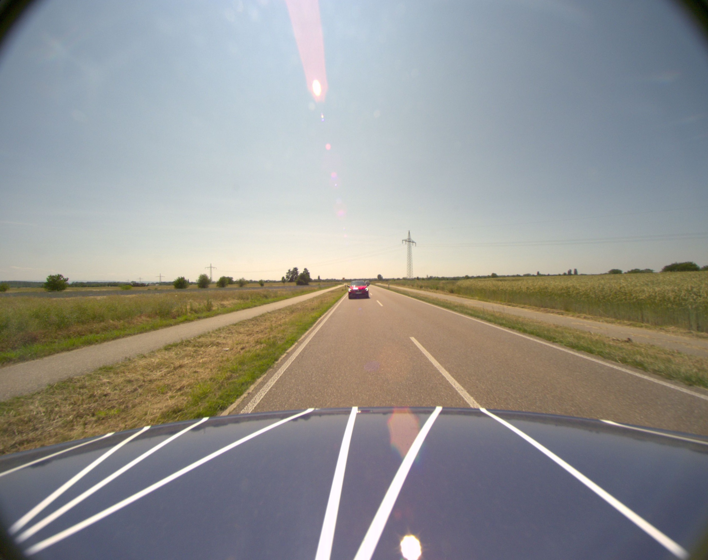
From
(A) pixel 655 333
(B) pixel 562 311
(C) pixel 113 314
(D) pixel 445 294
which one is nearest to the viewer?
(A) pixel 655 333

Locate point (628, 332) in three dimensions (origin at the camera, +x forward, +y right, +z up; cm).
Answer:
(872, 957, -175)

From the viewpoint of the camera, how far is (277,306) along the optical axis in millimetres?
19955

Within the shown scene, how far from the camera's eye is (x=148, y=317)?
11284mm

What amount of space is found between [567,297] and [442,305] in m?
6.48

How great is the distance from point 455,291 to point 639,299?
18352 mm

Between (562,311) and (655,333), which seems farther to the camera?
(562,311)

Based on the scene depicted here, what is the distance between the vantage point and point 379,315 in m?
11.5

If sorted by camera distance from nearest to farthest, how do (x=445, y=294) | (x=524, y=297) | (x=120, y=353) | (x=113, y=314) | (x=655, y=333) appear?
(x=120, y=353), (x=655, y=333), (x=113, y=314), (x=524, y=297), (x=445, y=294)

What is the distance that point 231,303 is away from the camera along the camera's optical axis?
61.7ft

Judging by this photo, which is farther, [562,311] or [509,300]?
[509,300]

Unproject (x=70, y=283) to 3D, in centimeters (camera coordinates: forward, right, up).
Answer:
(7718, -8852, -34)

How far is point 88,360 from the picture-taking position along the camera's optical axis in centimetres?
641

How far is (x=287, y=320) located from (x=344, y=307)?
4696mm

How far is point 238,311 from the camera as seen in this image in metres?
16.5

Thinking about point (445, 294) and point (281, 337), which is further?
point (445, 294)

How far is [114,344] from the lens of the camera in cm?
817

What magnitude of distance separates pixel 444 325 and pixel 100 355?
10.5 metres

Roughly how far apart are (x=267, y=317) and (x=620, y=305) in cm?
1614

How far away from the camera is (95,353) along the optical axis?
7067 millimetres

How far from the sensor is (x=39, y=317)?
8165 millimetres

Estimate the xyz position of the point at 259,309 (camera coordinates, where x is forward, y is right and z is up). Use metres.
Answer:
(17.88, -6.90, -1.91)

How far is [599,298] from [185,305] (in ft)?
72.3
